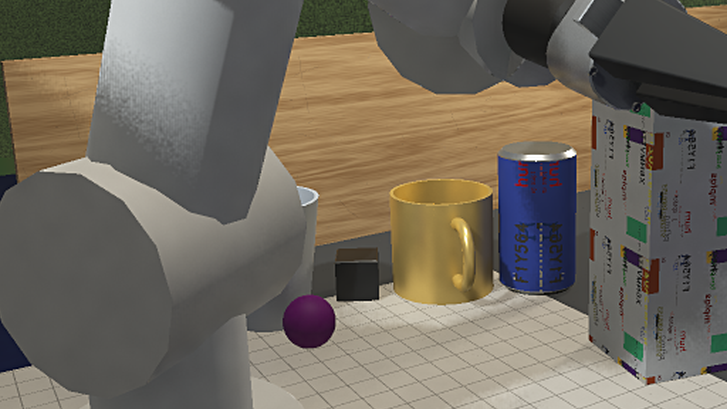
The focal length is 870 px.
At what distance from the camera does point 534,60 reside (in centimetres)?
47.1

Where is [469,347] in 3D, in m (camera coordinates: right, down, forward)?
(0.078, 0.105, 0.642)

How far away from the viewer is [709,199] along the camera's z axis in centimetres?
54.8

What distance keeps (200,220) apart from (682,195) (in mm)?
311

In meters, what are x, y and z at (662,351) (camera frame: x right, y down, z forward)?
(0.197, 0.096, 0.568)

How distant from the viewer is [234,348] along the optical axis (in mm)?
447

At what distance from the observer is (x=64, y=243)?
0.40 m

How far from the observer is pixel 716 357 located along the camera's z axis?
0.58 m

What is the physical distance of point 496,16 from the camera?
1.586 feet

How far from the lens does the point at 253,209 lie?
43.8 centimetres

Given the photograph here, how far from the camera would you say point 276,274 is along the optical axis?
462mm

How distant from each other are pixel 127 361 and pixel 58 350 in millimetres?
41

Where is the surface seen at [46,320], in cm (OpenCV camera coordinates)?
(-14.9, 5.4, 41.4)

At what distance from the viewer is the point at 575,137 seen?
1265 mm
